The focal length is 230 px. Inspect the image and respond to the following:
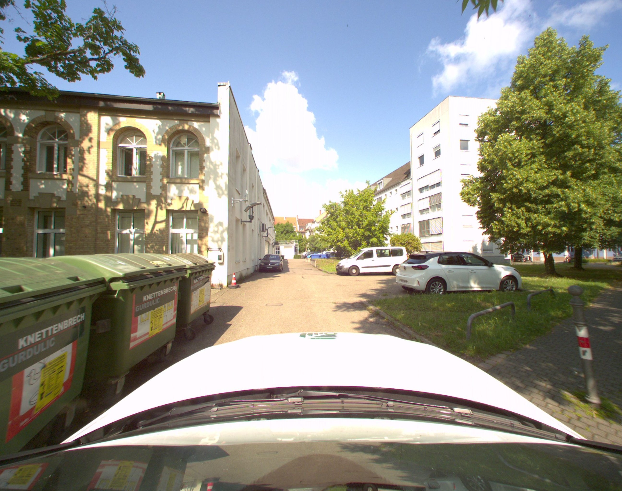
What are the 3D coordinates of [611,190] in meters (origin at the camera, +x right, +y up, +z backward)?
(13.80, 2.45, -10.86)

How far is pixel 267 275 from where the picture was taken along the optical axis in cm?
1617

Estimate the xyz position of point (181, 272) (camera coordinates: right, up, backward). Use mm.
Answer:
(-1924, -400, -3342)

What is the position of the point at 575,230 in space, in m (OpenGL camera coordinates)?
(12.39, 0.67, -11.10)

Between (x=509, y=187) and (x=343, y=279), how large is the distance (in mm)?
10041

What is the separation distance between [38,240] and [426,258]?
1541cm

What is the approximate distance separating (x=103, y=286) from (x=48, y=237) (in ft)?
41.0

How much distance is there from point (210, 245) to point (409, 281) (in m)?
8.45

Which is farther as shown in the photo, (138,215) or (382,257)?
(382,257)

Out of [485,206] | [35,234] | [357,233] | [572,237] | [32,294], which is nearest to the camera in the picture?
[32,294]

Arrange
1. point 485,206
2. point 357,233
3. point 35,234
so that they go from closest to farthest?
1. point 35,234
2. point 485,206
3. point 357,233

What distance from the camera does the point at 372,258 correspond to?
51.7ft

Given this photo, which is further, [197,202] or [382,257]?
[382,257]

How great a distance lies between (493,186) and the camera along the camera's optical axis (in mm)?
13725

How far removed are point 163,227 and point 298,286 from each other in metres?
6.53

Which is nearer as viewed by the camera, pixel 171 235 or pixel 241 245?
pixel 171 235

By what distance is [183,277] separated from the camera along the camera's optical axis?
3.31m

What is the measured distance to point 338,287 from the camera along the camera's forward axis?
946 cm

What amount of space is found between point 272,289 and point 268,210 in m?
28.7

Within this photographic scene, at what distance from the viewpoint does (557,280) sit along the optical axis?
9.46 metres

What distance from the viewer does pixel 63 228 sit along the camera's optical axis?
35.4 ft

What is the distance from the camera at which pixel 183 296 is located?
3432mm

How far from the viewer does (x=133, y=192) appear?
10.3 m
